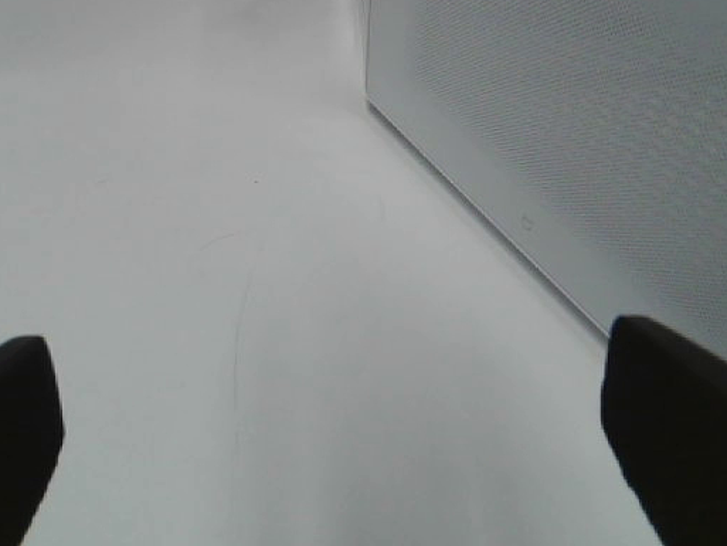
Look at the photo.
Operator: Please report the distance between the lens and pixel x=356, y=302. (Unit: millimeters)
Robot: approximately 440 millimeters
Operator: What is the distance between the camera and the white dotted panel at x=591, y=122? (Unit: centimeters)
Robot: approximately 35.2 centimeters
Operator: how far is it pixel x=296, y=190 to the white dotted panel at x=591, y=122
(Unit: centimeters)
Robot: approximately 21.7 centimeters
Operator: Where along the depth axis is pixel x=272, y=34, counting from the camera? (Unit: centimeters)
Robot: approximately 60.7 centimeters
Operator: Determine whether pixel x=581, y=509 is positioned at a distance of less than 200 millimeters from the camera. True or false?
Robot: false
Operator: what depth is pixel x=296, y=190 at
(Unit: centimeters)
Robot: approximately 49.6 centimeters
